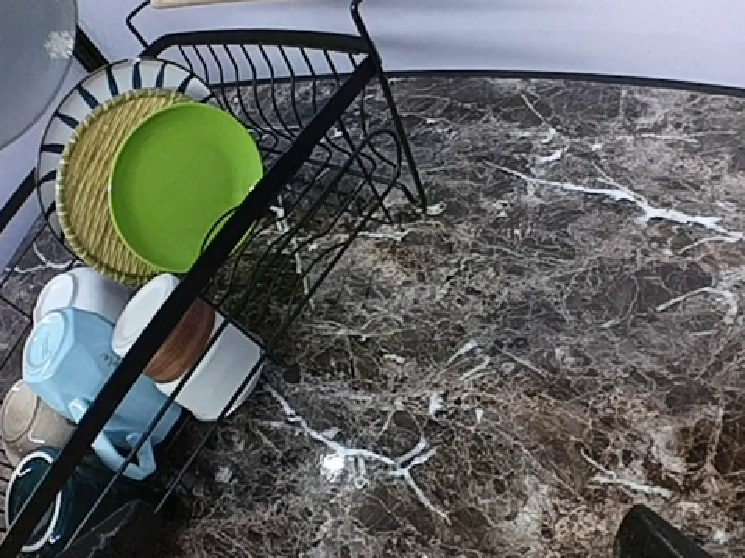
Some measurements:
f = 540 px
If this photo were rotated 90 degrees counterclockwise, would the light blue mug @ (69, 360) end up nearer the top or bottom?
bottom
If the image were mirrored left to right before planning, on which side, right or left, would the woven plate @ (91, 150) appear?
right
Would a small pan to the right move the woven plate @ (91, 150) closer to the edge of the picture?
yes
